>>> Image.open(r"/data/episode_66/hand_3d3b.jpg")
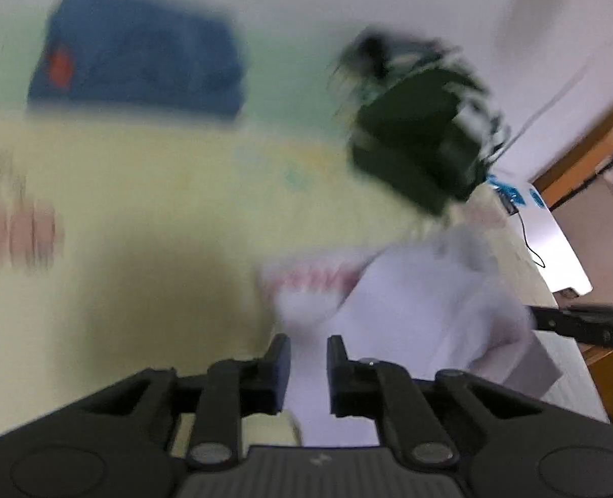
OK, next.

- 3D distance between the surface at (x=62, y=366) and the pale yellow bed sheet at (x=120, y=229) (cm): 11
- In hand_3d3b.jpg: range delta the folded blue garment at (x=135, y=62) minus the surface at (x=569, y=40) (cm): -40
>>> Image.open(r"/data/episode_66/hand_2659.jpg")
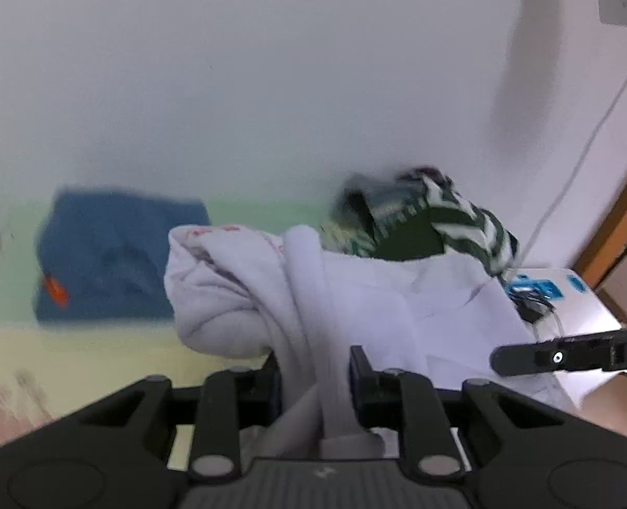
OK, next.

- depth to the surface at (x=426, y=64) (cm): 56
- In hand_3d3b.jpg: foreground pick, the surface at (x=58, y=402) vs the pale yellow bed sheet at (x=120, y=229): surface at (x=58, y=402)
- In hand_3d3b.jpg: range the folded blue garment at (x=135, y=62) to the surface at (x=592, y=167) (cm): 177
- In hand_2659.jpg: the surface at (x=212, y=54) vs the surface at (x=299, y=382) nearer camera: surface at (x=299, y=382)
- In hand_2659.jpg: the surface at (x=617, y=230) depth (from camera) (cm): 117
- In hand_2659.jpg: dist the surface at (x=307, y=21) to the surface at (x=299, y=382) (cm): 49
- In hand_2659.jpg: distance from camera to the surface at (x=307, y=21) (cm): 46
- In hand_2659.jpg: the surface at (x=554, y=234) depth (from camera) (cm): 109
